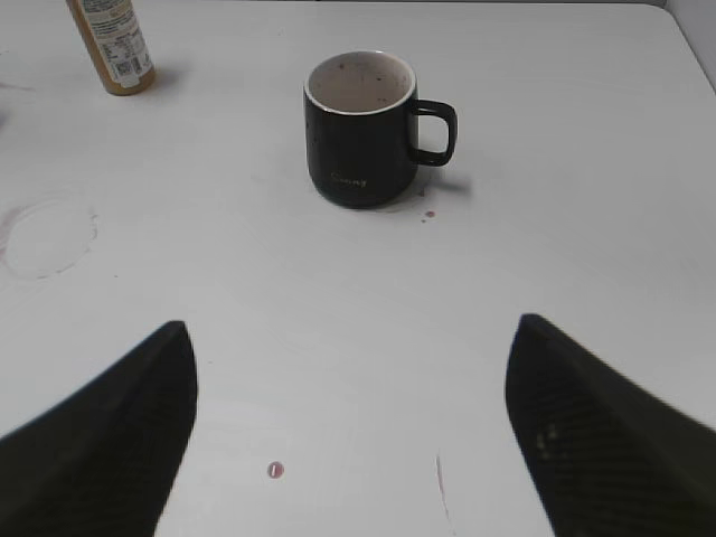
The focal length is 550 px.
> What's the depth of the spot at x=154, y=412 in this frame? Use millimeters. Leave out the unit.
98
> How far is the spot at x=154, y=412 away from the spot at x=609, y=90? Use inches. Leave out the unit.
20.9
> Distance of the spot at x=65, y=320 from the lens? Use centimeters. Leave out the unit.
37.3
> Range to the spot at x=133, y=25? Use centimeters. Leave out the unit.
49.7
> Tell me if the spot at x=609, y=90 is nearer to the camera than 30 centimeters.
nope
